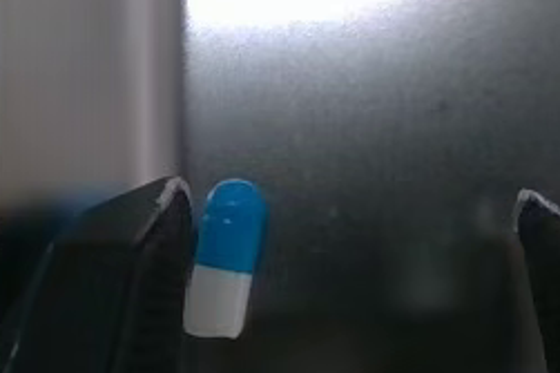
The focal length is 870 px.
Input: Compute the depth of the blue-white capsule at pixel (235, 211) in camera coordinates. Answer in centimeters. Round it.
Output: 11 centimeters
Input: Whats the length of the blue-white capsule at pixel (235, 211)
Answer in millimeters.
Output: 20 millimeters
